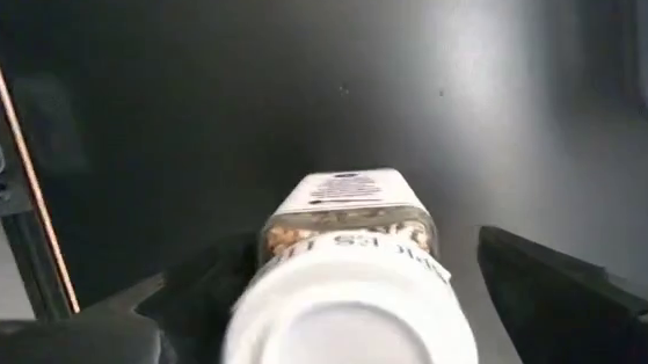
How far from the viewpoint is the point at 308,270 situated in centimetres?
6.2

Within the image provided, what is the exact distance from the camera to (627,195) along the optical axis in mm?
155

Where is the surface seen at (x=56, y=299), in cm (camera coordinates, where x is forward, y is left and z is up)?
(19.0, 13.3, -5.9)

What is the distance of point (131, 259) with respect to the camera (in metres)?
0.183

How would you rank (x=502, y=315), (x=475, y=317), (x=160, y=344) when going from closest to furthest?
(x=160, y=344) → (x=502, y=315) → (x=475, y=317)

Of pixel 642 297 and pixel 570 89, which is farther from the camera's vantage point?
pixel 570 89

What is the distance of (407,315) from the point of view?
6.0cm

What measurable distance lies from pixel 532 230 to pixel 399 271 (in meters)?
0.128

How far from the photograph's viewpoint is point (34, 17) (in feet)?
0.550

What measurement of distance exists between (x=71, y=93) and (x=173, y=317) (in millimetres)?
154

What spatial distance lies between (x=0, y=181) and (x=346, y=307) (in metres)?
0.192

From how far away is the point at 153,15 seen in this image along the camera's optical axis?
6.39 inches

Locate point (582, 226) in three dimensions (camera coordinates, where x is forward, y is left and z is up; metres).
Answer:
(0.159, -0.113, -0.020)

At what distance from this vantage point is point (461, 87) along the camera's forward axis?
0.507 feet

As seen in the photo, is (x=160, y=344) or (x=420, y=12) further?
(x=420, y=12)

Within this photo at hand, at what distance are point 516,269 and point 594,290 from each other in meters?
0.021

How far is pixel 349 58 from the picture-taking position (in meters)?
0.157

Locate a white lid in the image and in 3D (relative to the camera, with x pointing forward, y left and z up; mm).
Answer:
(348,314), at (61, -4, -22)
